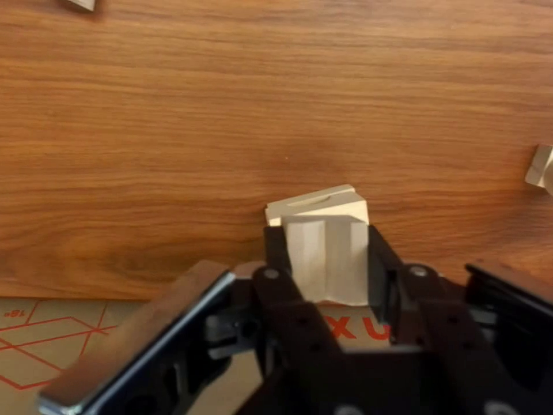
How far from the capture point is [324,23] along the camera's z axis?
274mm

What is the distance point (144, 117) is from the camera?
278 mm

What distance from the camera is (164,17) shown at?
26.3 centimetres

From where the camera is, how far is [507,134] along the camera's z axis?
30.7cm

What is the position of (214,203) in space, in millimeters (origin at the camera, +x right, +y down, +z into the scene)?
(-44, -3, 299)

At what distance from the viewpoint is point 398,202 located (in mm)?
312

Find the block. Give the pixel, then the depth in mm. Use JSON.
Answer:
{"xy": [328, 260], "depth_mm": 170}

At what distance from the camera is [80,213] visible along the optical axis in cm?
29.0

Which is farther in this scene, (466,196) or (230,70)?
(466,196)

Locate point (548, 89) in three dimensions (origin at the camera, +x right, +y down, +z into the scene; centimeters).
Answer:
(18.6, -8.1, 30.1)

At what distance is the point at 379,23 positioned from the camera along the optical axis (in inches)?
10.94

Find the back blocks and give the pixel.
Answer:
[324,207]

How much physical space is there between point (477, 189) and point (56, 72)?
30.1 cm

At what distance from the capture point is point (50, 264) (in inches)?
11.70

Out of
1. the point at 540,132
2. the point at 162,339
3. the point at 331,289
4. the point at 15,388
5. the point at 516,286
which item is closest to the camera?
the point at 162,339

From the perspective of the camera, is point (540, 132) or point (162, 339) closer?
point (162, 339)

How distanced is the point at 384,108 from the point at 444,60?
4.9cm

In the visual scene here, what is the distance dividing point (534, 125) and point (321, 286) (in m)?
0.231

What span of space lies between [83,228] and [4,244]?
5.7 centimetres
